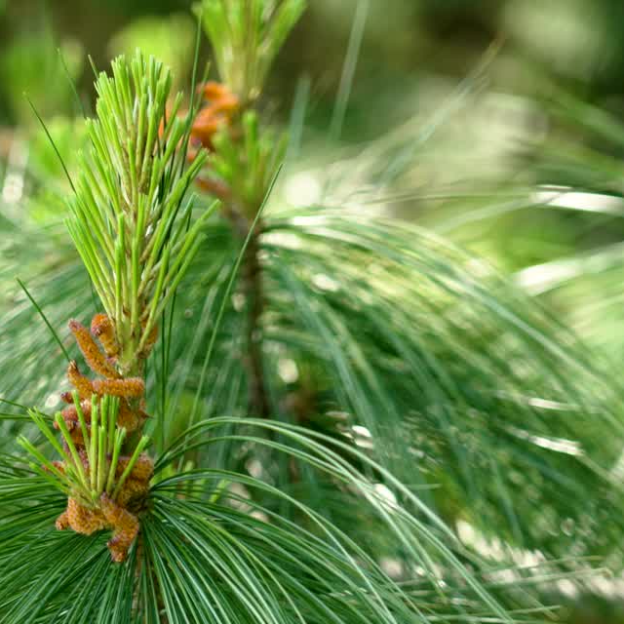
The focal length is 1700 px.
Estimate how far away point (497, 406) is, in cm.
51.4
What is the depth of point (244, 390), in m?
0.518
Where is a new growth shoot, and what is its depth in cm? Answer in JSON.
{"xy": [130, 290], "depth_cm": 38.9}
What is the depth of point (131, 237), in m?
0.387
